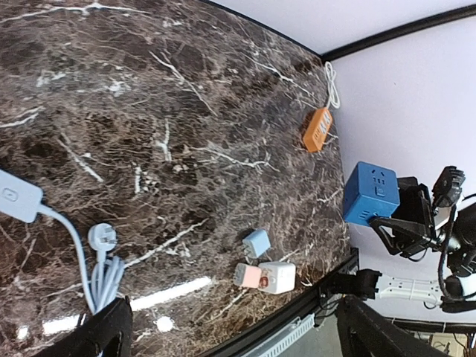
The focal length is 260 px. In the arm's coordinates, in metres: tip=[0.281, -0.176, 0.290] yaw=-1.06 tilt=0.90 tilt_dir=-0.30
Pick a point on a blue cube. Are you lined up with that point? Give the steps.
Blue cube: pixel (370, 191)
Spot straight below the gripper: (97, 248)
Gap right in the image ≈ 0.238 m
Gap up in the image ≈ 0.063 m
Image right, in the arm's axes = (cos(yaw), sin(yaw)) = (cos(-1.06), sin(-1.06)) = (0.489, -0.872)
Image up, in the arm's axes = (-sin(yaw), cos(yaw)) = (0.872, 0.489)
Move = gap right × image right + gap up × image up = 0.238 × (0.489, -0.872) + 0.063 × (0.872, 0.489) = (0.171, -0.177) m
New position = tip + move = (0.281, -0.176) + (0.171, -0.177) = (0.452, -0.353) m
Length of the move = √(0.171² + (-0.177)²) = 0.246 m
Lined up (within 0.02 m)? 0.246 ≥ 0.02, so no
